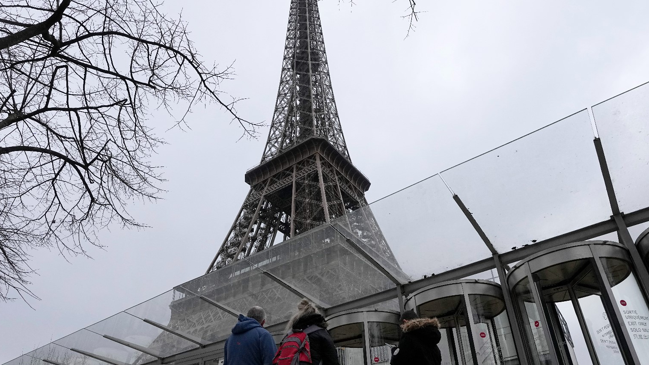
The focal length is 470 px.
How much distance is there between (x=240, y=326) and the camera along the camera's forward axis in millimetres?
3566

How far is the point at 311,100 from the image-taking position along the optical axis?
1419 inches

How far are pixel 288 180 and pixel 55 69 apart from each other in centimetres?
2416

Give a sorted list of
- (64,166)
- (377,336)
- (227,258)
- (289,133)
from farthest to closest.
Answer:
1. (289,133)
2. (227,258)
3. (377,336)
4. (64,166)

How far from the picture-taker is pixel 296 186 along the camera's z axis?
28.7 metres

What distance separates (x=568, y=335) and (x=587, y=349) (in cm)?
22

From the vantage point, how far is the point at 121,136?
547cm

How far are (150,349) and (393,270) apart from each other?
6246mm

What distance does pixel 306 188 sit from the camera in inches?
1105

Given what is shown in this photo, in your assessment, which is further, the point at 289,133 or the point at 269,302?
the point at 289,133

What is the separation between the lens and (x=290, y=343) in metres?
3.15

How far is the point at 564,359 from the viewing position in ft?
16.9

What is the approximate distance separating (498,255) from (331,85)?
33.9 m

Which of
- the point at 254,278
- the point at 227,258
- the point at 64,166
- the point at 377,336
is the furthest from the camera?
the point at 227,258

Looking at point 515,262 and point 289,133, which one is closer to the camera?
point 515,262

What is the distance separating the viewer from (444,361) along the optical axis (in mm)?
6304

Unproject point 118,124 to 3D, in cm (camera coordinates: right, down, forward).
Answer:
(-237, -67, 539)

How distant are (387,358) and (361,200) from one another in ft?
82.5

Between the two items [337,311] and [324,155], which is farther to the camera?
[324,155]

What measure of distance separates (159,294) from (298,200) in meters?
18.7

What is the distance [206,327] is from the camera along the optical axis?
9.19 m

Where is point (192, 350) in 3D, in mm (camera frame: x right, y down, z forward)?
(-2752, 3491, 9639)

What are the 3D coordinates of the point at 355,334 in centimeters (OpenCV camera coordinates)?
(45, 228, 703)
